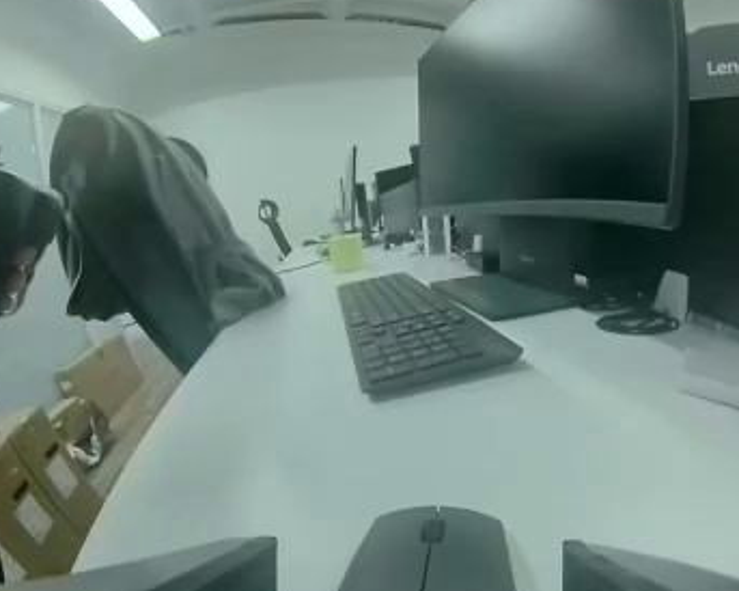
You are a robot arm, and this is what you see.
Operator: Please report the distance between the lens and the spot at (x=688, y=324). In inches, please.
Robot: About 11.0 in.
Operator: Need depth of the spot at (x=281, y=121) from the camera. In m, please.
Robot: I'd say 3.786 m.
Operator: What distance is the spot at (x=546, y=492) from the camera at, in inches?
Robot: Around 4.9 in.
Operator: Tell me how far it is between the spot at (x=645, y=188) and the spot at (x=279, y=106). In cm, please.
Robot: Around 435.2 cm, point to point.
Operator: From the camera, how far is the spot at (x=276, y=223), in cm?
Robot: Depth: 258.4 cm.
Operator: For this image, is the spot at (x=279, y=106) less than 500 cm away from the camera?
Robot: yep
